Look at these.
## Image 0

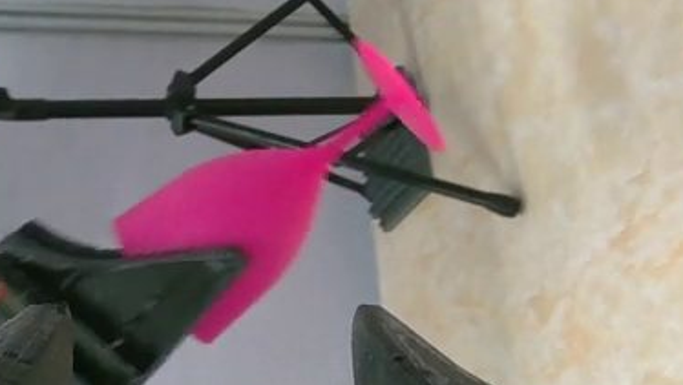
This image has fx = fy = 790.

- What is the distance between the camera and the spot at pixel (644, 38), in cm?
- Its depth is about 54.2 cm.
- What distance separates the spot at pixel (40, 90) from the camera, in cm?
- It's about 94.9 cm away.
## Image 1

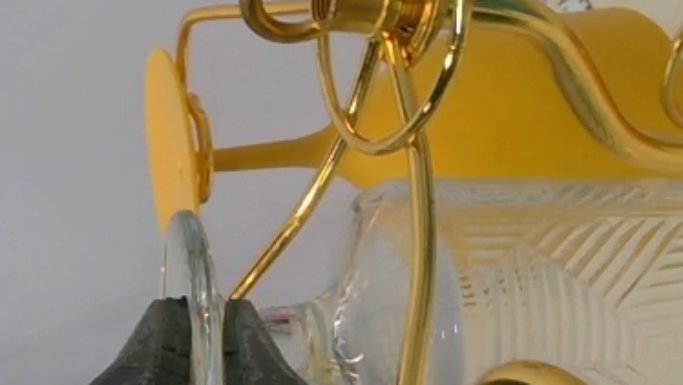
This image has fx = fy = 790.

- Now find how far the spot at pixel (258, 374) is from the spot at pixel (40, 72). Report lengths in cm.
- They're about 43.5 cm apart.
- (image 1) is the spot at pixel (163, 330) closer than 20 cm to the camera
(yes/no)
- yes
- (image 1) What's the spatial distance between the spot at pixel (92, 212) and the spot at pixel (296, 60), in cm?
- About 19.0 cm apart.
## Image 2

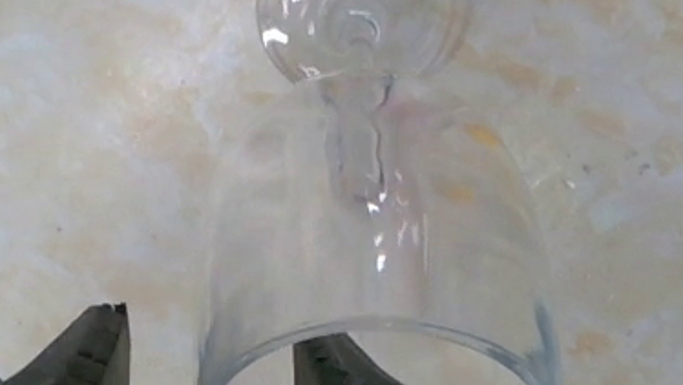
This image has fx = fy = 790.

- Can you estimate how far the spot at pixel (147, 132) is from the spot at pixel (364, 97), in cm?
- Close to 8.3 cm.
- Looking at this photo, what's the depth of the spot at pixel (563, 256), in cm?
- Looks like 31.2 cm.
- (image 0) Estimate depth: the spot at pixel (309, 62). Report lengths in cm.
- The camera is 108.8 cm from the spot at pixel (309, 62).
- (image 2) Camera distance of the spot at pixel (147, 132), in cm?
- About 29.8 cm from the camera.
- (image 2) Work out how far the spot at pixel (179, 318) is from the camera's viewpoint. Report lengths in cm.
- Roughly 32.5 cm from the viewpoint.
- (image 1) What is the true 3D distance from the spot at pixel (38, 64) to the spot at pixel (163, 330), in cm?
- About 40.9 cm.
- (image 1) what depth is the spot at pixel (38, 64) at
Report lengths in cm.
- Somewhere near 48.1 cm.
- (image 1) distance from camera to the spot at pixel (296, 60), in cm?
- Its depth is about 55.1 cm.
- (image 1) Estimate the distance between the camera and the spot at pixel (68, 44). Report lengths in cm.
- Estimated at 48.0 cm.
